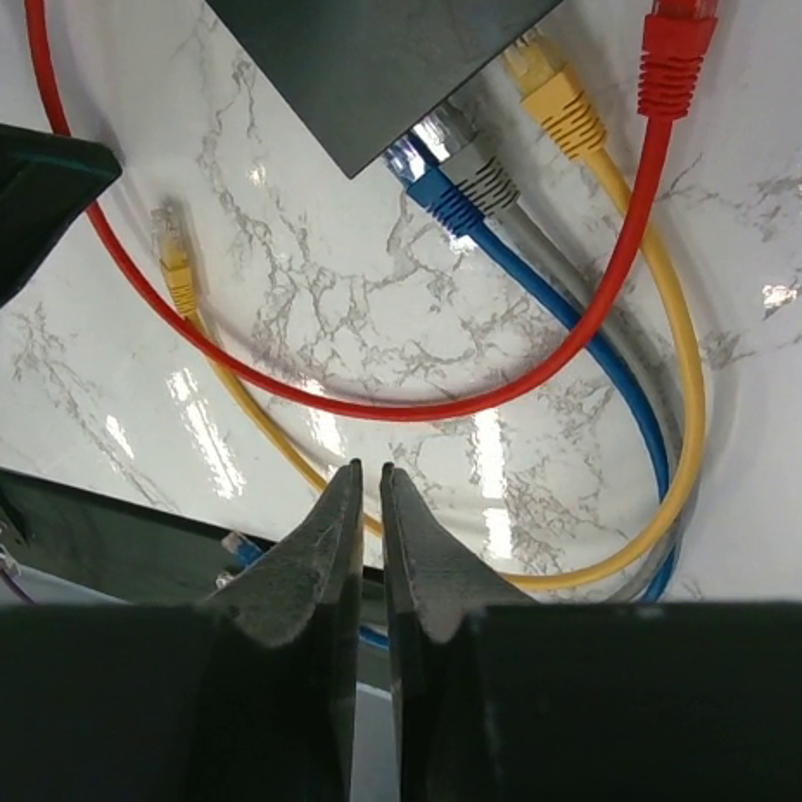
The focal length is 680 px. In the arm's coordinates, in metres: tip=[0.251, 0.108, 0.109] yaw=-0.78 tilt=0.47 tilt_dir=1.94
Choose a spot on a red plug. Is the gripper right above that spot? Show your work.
Red plug: pixel (680, 28)
Spot straight below the gripper: (501, 272)
Offset right in the image ~ 0.037 m
Offset up in the image ~ 0.079 m
Image right, in the arm's axes = (cos(yaw), sin(yaw)) = (cos(-0.78), sin(-0.78)) = (0.711, -0.703)
Image up, in the arm's axes = (-sin(yaw), cos(yaw)) = (0.703, 0.711)
Move = offset right * image right + offset up * image up = 0.037 * (0.711, -0.703) + 0.079 * (0.703, 0.711) = (0.082, 0.030) m
Target = tip + move = (0.251, 0.108) + (0.082, 0.030) = (0.333, 0.138) m
Distance to move = sqrt(0.082**2 + 0.030**2) = 0.087 m
Lined up (within 0.02 m)? 0.087 >= 0.02, so no
